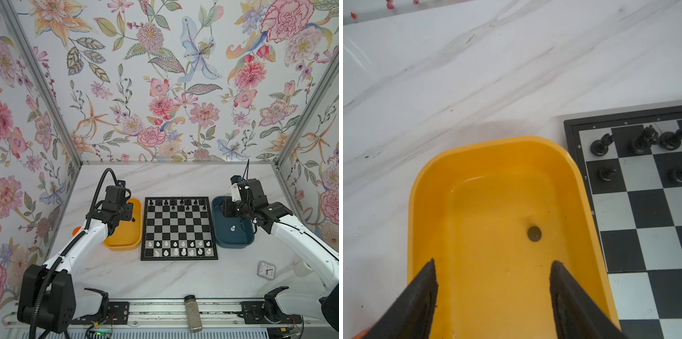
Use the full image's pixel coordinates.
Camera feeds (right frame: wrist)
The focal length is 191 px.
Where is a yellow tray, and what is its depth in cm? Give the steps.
Position in the image: (413, 205)
Endpoints: (407, 255), (595, 229)
Size in the image = sqrt((595 - 407)**2 + (255 - 229)**2) = 190 px
True size ~ 16.3 cm
Depth = focal length * true size / size in the image = 191 * 16.3 / 190 = 16.4 cm
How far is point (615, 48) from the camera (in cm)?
27.6
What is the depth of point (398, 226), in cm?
24.6
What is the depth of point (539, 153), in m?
0.20
